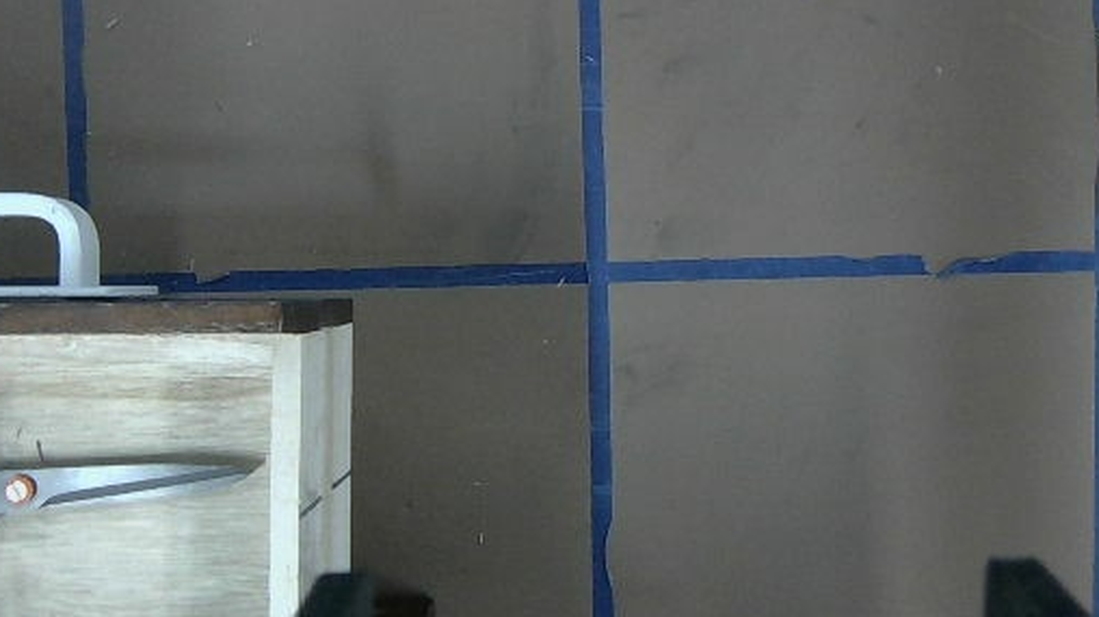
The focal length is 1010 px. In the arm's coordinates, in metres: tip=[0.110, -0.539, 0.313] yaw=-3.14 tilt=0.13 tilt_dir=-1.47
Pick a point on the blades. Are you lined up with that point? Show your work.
Blades: pixel (120, 486)
Spot straight below the gripper: (634, 352)
Gap right in the picture ≈ -0.183 m
Gap up in the picture ≈ -0.029 m
Picture right, in the arm's axes = (cos(yaw), sin(yaw)) = (cos(-3.14), sin(-3.14)) = (-1.000, -0.002)
Picture up, in the arm's axes = (-sin(yaw), cos(yaw)) = (0.002, -1.000)
Move = gap right × picture right + gap up × picture up = -0.183 × (-1.000, -0.002) + (-0.029) × (0.002, -1.000) = (0.183, 0.029) m
Target = tip + move = (0.110, -0.539) + (0.183, 0.029) = (0.293, -0.510) m
Length of the move = √(0.183² + 0.029²) = 0.185 m
Lined up (within 0.02 m)? 0.185 ≥ 0.02, so no
